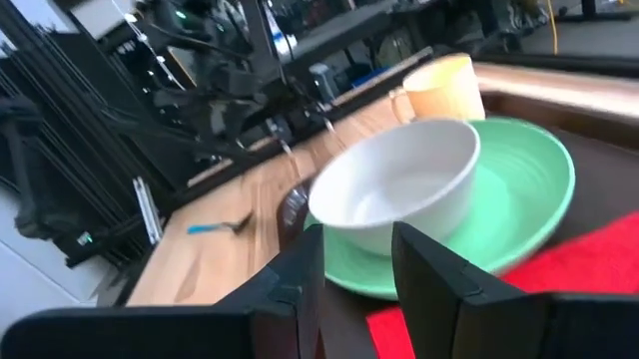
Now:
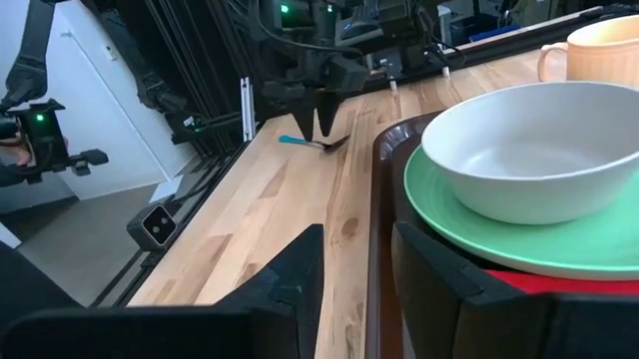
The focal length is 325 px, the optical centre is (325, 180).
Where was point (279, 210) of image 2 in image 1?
hidden
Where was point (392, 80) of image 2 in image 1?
[285, 144]
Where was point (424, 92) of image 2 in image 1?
[315, 148]
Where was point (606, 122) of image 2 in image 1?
[448, 146]
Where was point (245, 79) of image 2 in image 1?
[137, 179]
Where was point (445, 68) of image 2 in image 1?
[328, 122]
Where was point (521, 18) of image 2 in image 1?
[386, 61]
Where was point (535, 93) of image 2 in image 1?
[392, 135]
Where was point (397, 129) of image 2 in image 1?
[295, 191]
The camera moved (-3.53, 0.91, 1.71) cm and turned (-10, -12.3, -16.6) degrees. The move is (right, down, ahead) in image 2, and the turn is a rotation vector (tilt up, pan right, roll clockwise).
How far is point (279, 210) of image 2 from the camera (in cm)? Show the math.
Same point in image 1: hidden, so can't triangulate
Depth by eye ≈ 43.2 cm
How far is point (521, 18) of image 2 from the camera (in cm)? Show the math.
Same point in image 1: (386, 61)
Lens distortion: small
With the camera's turn undone = (386, 61) rotated by (10, 12.3, 16.6) degrees = (518, 17)
Shift in x = 518 - 521 = -3 px, too small to triangulate
Depth by eye ≈ 297.3 cm
